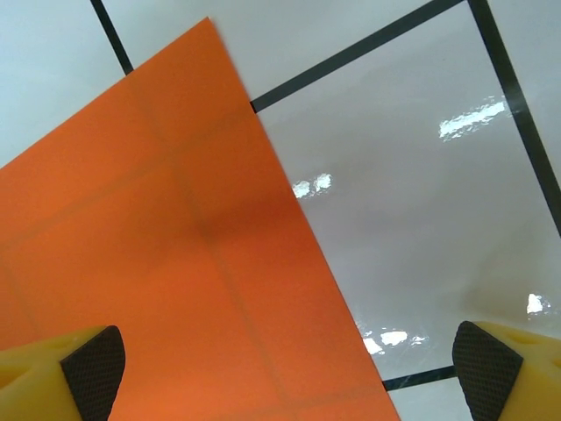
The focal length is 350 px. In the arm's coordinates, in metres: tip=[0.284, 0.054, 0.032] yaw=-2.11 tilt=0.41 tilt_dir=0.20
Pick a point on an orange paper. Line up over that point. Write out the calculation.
Orange paper: at (152, 221)
Spot straight below the gripper: (307, 305)
Offset right in the image ≈ -0.057 m
Offset up in the image ≈ 0.027 m
Image right, in the arm's axes = (cos(yaw), sin(yaw)) = (cos(-2.11), sin(-2.11)) = (-0.513, -0.858)
Image up, in the arm's axes = (-sin(yaw), cos(yaw)) = (0.858, -0.513)
Move = offset right * image right + offset up * image up = -0.057 * (-0.513, -0.858) + 0.027 * (0.858, -0.513) = (0.052, 0.035) m
New position = tip + move = (0.284, 0.054) + (0.052, 0.035) = (0.336, 0.089) m
Distance to move = sqrt(0.052^2 + 0.035^2) = 0.063 m
Lined up to begin with (within 0.02 m)? 0.063 >= 0.02, so no
